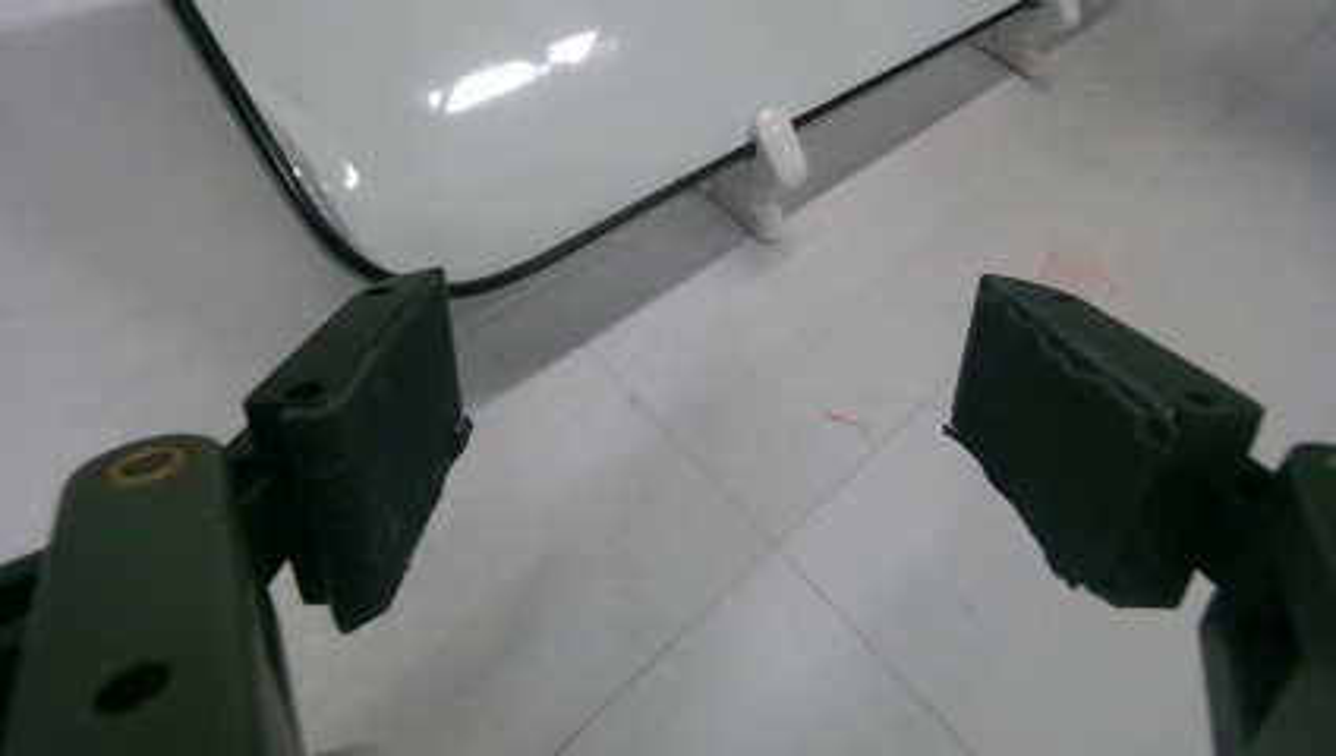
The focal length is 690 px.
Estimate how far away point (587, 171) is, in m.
0.16
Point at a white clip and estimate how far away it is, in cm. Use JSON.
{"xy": [745, 187], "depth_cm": 20.4}
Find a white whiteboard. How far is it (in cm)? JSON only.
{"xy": [480, 121], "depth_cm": 14.9}
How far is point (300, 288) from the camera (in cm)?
17.8
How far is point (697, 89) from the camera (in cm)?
18.0
